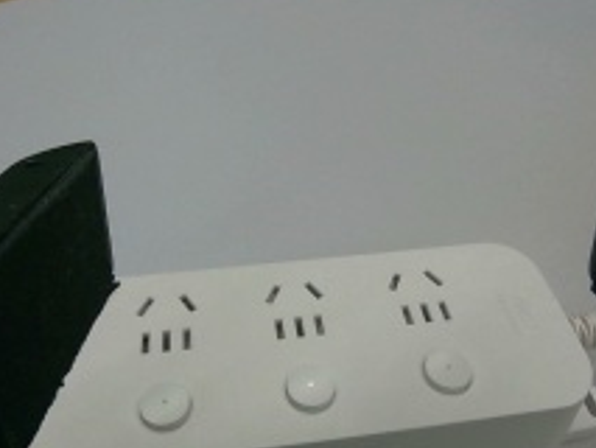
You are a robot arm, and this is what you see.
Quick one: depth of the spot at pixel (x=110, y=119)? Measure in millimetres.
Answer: Approx. 339 mm.
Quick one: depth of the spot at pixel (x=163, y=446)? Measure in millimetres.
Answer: Approx. 169 mm.
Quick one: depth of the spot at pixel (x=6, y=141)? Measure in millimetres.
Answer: Approx. 322 mm.
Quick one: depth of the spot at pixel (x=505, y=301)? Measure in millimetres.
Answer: Approx. 206 mm.
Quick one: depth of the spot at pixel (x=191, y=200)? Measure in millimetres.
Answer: Approx. 290 mm.
